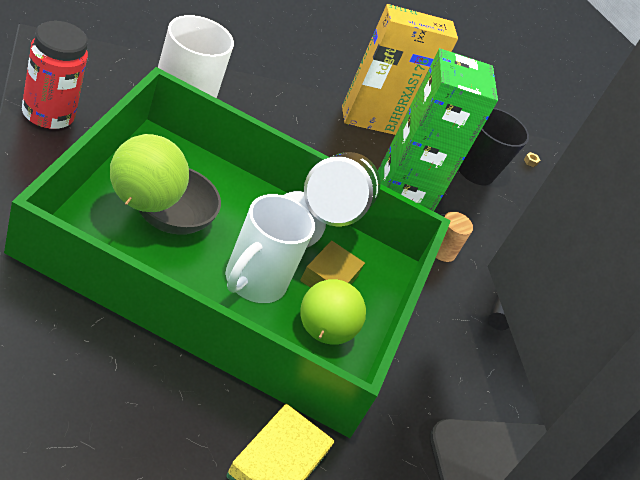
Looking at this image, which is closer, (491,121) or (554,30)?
(491,121)

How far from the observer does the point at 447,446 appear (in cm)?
97.6

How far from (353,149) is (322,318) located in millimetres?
371

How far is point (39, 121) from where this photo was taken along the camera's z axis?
3.625ft

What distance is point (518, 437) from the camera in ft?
3.334

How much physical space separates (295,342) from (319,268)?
0.322 feet

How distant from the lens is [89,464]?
0.841 metres

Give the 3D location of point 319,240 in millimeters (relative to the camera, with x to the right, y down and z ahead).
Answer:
(-1, 1, 1137)

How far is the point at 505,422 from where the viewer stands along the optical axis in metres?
1.026

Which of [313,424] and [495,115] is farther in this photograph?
[495,115]

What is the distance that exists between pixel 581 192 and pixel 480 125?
8.74 inches

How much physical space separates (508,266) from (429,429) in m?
0.196

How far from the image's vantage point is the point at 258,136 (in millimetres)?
1142

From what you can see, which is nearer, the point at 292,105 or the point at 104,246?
the point at 104,246

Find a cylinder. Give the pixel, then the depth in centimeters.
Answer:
(454, 236), 115.9 centimeters

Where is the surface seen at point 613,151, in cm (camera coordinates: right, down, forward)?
(27.3, -8.2, 88.4)

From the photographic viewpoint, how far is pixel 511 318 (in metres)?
1.016

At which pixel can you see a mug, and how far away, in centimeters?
(267,253), 98.3 centimeters

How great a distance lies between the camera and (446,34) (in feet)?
4.040
